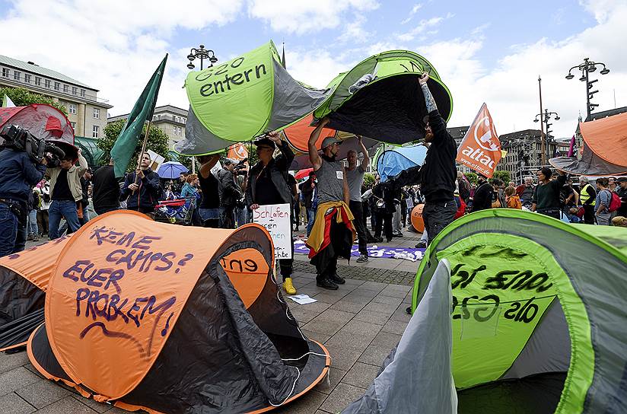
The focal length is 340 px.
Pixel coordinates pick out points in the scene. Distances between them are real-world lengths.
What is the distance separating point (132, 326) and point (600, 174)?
520cm

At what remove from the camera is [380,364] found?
2654mm

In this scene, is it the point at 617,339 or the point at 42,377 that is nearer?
the point at 617,339

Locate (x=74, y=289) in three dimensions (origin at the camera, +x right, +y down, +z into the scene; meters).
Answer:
(-1.63, 0.56, 2.31)

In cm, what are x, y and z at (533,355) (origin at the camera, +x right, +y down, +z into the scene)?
(171, 116, 262)

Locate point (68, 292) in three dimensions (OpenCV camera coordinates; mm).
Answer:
(-1688, 589, 2320)

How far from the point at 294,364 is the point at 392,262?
14.6 ft

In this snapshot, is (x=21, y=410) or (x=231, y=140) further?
(x=231, y=140)

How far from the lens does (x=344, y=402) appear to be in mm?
2166

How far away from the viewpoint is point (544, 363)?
8.61ft

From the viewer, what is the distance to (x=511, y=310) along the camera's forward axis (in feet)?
7.91

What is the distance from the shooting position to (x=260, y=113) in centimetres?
329

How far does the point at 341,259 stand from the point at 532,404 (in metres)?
4.79

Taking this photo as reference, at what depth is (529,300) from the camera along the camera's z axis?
2389mm

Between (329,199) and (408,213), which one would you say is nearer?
(329,199)

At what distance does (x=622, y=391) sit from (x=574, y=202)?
31.8ft

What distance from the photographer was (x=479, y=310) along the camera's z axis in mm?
2367

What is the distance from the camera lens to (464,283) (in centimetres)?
227

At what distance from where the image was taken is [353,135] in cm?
575

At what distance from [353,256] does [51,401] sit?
19.3ft

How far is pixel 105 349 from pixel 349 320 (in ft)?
7.49

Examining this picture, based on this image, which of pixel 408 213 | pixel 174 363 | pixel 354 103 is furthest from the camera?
pixel 408 213

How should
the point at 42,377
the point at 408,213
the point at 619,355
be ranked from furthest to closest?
the point at 408,213
the point at 42,377
the point at 619,355
